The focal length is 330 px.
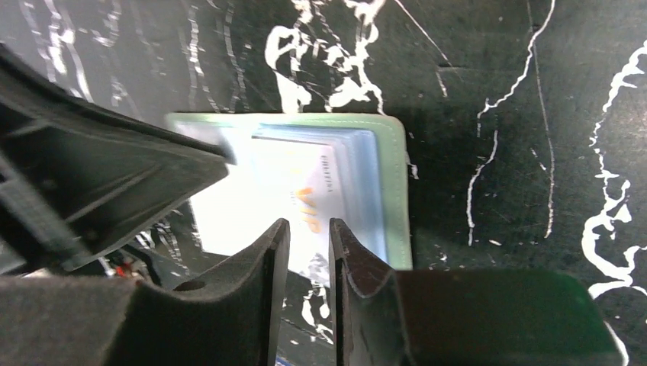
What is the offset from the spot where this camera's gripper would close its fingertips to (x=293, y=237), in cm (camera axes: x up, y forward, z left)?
(-1.4, 5.7, 1.1)

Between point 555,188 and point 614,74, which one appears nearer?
point 614,74

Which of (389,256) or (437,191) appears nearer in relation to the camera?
(437,191)

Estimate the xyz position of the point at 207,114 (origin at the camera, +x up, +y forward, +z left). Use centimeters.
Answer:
(4.1, 18.7, 6.6)

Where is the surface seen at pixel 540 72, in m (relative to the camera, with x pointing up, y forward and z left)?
(0.037, 0.105, -0.070)

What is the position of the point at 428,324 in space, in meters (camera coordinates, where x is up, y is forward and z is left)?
(-0.015, 0.036, -0.011)

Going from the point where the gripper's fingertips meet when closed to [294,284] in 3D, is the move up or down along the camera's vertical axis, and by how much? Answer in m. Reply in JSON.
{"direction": "down", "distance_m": 0.052}

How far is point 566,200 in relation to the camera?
0.119 metres

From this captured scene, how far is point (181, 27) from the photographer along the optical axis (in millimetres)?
173

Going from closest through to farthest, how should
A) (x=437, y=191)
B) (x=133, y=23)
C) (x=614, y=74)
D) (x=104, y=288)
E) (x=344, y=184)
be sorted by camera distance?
(x=104, y=288) < (x=614, y=74) < (x=437, y=191) < (x=344, y=184) < (x=133, y=23)

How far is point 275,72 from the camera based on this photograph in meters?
0.157

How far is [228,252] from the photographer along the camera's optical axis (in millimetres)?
259

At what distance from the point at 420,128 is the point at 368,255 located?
0.208 ft

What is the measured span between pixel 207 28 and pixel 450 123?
12.6 cm

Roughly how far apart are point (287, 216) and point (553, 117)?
14.0cm

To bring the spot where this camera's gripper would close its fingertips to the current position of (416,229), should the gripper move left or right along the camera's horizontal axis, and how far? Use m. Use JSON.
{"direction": "right", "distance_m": 0.052}

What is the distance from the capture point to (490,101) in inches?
4.59

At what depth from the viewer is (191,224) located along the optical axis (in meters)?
0.270

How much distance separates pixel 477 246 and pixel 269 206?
11.7 centimetres

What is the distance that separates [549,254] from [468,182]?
0.141ft

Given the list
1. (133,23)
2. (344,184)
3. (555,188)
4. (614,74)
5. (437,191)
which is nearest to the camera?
(614,74)

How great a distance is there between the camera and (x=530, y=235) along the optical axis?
13.2cm

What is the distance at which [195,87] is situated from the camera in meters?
0.190

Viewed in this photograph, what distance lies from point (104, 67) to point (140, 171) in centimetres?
11.8

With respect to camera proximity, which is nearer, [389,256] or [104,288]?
[104,288]

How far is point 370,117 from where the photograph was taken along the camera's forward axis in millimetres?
140

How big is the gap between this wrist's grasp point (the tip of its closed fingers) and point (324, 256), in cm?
5.7
